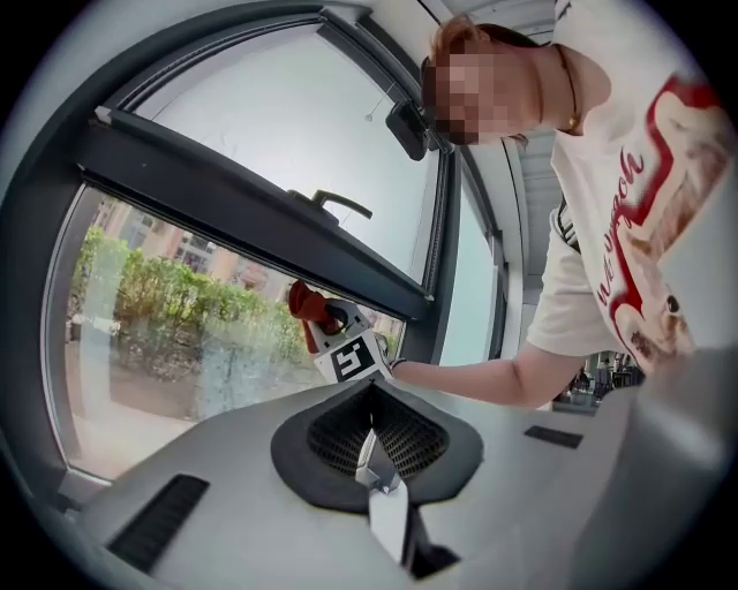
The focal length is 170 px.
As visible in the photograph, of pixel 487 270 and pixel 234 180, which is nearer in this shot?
pixel 234 180

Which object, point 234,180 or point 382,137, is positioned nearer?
point 234,180

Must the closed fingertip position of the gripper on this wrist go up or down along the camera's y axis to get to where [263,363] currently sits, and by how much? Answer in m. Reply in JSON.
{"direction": "down", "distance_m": 0.101}

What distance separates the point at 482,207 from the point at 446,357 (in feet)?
6.190

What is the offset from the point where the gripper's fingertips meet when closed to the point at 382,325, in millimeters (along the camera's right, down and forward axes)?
(27, 50, 414)

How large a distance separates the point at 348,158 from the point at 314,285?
339 mm

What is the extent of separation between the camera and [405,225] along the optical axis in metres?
0.559

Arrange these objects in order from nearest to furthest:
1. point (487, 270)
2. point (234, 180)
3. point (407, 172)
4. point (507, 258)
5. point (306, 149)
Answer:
1. point (234, 180)
2. point (306, 149)
3. point (407, 172)
4. point (487, 270)
5. point (507, 258)

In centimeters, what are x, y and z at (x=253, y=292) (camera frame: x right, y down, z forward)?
(-22.8, 0.1, 30.2)

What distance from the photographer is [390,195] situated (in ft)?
1.650

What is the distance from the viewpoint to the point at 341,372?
8.18 inches

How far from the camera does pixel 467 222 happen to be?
3.606 feet

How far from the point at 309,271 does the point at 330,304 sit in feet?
0.242

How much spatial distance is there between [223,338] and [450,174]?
991 mm

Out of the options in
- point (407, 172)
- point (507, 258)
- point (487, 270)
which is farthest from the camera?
point (507, 258)

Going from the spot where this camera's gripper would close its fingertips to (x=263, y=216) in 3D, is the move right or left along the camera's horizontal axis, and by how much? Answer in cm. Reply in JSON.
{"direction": "left", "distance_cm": 16.5}

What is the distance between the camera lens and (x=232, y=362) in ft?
0.924

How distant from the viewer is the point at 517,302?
2421 millimetres

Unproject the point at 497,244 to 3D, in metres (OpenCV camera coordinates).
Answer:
(1.775, -0.654, 2.088)

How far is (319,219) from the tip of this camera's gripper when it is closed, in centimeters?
25.7

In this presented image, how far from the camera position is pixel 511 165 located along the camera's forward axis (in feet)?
4.037

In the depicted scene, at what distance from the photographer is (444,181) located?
643mm

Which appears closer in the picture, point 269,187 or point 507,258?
point 269,187

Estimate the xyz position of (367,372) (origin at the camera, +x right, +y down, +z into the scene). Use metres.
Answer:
(-0.004, 0.099, 0.201)

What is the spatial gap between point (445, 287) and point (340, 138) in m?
0.528

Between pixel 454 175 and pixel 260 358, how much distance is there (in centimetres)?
96.8

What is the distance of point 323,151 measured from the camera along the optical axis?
33.7cm
